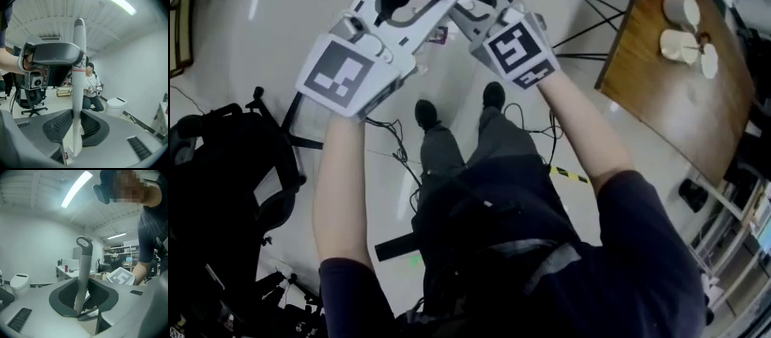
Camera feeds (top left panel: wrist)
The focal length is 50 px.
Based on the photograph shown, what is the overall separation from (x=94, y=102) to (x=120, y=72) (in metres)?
1.569

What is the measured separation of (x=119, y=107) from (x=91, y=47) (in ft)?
11.295

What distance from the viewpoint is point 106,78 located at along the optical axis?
2.458 metres

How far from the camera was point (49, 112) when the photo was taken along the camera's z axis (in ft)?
3.334

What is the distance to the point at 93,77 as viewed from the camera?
1.094 meters

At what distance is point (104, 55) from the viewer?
8.540 feet

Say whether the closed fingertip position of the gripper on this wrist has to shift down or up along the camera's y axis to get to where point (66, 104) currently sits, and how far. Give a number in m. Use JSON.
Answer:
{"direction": "down", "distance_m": 0.673}

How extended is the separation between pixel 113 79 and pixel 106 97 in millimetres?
930

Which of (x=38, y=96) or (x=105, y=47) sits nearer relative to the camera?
(x=38, y=96)

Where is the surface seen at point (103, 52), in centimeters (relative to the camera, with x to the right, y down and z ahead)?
(123.3, -188.9, 265.1)

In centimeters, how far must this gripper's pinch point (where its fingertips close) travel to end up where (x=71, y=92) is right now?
250.9

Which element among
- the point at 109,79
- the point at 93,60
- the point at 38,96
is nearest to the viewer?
the point at 38,96

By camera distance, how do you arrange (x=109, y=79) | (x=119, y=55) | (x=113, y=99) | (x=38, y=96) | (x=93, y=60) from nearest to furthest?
1. (x=38, y=96)
2. (x=113, y=99)
3. (x=119, y=55)
4. (x=109, y=79)
5. (x=93, y=60)

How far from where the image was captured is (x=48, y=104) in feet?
4.270

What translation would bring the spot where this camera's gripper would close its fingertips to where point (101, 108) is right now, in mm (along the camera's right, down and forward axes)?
(421, 501, 941)

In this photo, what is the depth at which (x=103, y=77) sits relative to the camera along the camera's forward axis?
268.8 centimetres

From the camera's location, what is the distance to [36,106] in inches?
38.87

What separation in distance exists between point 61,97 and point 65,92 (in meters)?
0.419

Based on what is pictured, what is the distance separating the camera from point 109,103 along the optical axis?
1169mm

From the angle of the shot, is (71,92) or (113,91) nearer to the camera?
(113,91)

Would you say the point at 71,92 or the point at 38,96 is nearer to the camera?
the point at 38,96

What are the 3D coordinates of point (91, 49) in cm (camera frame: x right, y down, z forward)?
(61.3, -240.8, 300.1)

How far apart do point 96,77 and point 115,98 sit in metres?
0.948

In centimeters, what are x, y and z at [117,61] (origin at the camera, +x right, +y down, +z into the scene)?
(143.0, -92.2, 179.2)

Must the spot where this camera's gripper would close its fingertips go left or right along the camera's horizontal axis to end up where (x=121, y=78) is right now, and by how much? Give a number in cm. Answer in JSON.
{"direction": "right", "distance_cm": 143.8}

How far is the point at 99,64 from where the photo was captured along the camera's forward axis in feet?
10.080

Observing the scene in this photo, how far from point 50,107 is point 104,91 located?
2440 mm
